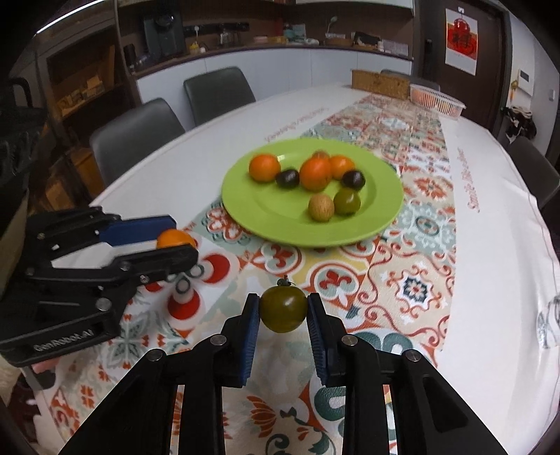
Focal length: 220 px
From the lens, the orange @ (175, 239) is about 126 millimeters away.
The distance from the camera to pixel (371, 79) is 661 millimeters.
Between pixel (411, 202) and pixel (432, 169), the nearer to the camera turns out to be pixel (411, 202).
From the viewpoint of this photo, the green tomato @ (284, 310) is 105 millimeters away.
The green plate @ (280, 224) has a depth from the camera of 204 millimeters.
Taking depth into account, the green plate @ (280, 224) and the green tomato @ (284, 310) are 111 millimeters apart.
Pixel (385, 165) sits 252 millimeters from the camera.
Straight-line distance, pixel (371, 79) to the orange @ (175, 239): 964 millimeters.
